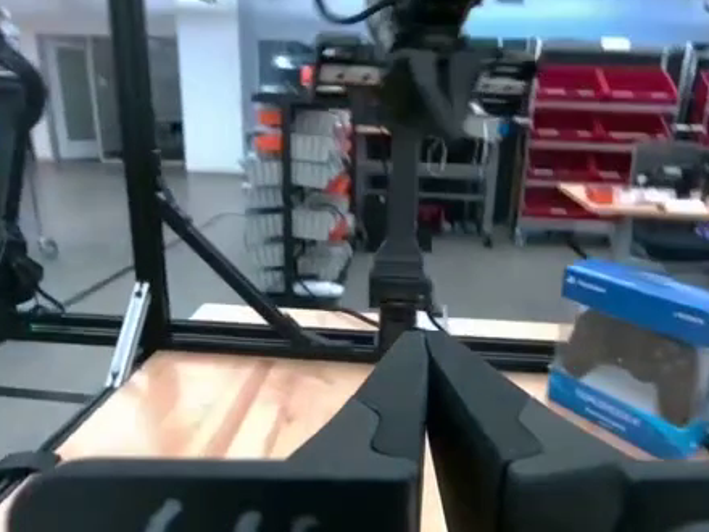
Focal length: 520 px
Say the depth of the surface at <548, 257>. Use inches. 158.2 in.
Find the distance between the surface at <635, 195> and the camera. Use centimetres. 242.7 cm.
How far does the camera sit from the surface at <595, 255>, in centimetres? 399.6 cm.
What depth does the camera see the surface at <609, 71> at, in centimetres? 402.3 cm.
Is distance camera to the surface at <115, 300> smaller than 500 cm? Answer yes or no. Yes.
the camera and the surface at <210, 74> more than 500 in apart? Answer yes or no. No.
